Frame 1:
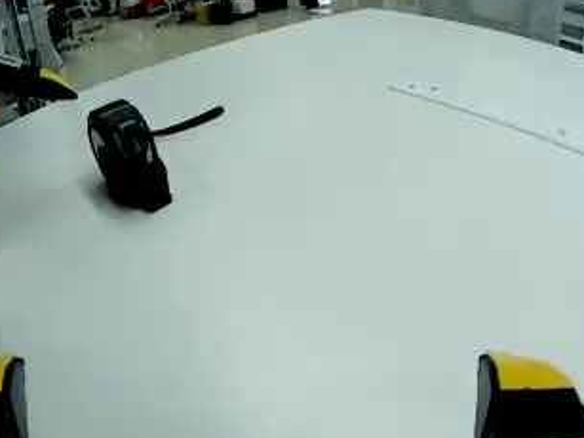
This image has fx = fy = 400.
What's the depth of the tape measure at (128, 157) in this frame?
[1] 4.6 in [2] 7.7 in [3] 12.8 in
[3]
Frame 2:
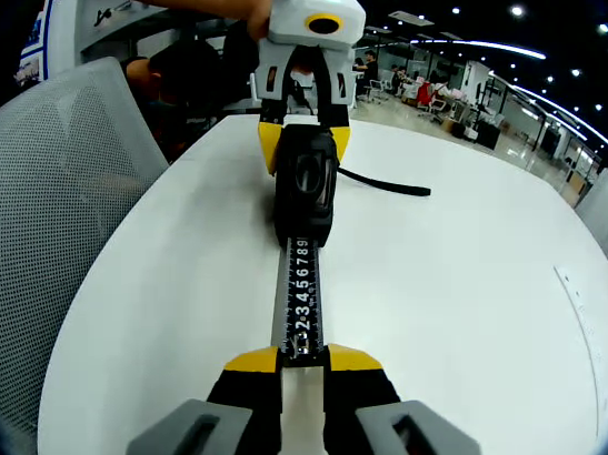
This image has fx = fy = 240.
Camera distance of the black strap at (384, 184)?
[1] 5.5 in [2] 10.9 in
[2]
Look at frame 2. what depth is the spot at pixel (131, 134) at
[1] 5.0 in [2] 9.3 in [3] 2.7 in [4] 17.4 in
[2]
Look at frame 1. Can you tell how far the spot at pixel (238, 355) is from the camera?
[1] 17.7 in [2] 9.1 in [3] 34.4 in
[2]
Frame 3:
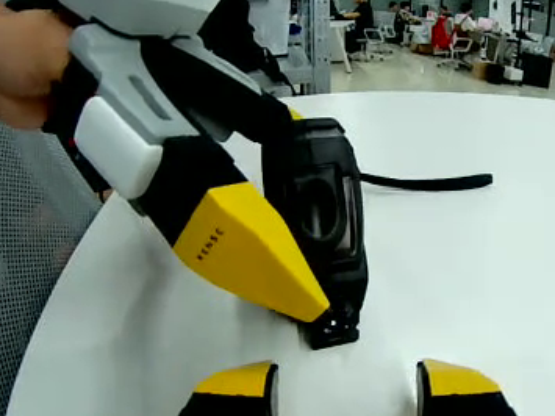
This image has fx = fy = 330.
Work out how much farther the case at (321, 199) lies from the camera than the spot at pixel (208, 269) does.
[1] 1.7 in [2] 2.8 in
[1]
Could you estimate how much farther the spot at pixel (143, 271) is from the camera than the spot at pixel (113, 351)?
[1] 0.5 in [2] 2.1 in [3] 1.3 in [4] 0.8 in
[2]
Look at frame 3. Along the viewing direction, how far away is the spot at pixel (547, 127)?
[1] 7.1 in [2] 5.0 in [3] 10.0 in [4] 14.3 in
[4]
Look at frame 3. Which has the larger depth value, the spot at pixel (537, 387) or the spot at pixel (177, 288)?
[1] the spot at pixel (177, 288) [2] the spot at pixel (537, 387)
[1]
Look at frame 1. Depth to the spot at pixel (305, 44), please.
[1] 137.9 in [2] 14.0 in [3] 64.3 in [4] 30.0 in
[4]
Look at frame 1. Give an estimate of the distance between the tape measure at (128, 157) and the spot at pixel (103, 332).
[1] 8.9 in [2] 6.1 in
[2]
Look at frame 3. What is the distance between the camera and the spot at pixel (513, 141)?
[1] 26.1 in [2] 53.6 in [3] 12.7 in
[3]
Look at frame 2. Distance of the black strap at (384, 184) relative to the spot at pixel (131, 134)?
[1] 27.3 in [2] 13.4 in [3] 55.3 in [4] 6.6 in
[2]
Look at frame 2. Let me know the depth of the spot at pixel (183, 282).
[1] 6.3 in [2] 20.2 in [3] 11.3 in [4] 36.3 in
[1]
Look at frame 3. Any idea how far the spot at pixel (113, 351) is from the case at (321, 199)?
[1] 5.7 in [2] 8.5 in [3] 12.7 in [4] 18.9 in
[1]
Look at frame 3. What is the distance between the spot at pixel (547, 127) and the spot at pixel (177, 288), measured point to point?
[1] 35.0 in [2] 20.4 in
[2]
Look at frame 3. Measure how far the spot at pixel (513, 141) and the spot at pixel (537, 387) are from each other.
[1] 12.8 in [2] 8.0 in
[1]
